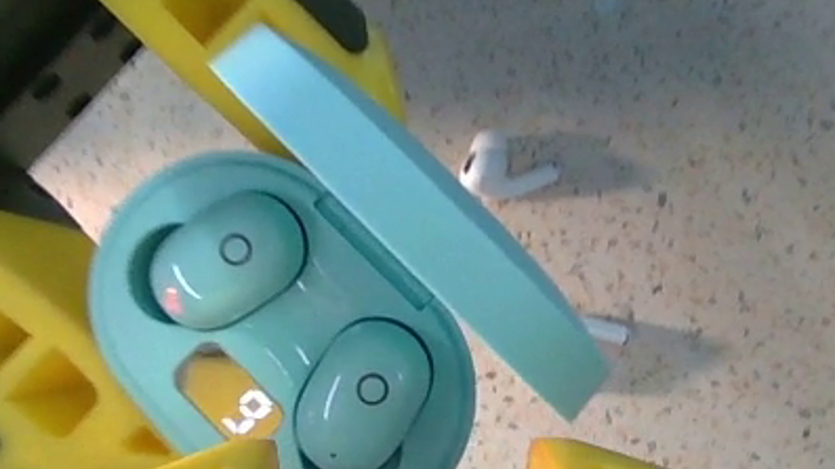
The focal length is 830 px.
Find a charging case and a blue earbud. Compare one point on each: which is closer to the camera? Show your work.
Charging case: at (409, 251), depth: about 7.9 cm
Blue earbud: at (367, 392), depth: about 10.7 cm
Compare the depths: 7.9 < 10.7
Answer: charging case
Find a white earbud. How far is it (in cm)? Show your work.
Position in the image: (486, 167)
Edges: (469, 151), (533, 192)
Span in pixels = sqrt((533 - 469)^2 + (192 - 151)^2) = 76 px
Real span: about 2.5 cm
Distance = focal length * real span / span in pixels = 830 * 2.5 / 76 = 27.3 cm
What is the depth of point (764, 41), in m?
0.277
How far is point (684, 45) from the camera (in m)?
0.282
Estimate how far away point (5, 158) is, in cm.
16.1
